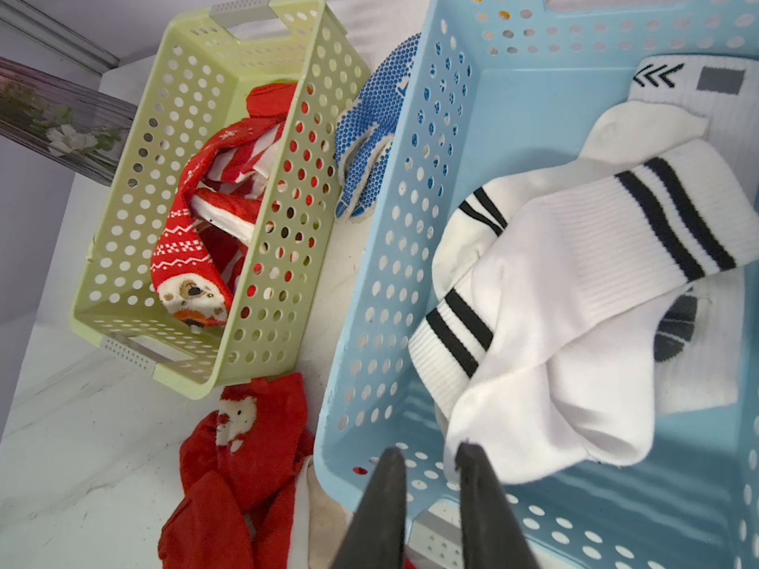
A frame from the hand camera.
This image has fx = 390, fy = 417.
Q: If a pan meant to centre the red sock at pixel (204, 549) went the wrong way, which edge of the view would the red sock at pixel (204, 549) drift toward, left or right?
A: Left
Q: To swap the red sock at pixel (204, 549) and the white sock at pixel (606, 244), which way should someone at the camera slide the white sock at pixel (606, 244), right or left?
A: Left
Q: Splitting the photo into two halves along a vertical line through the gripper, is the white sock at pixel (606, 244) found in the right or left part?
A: Right
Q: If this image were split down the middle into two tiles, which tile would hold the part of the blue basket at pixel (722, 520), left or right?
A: Right
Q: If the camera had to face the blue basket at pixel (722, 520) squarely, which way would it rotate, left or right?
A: Right
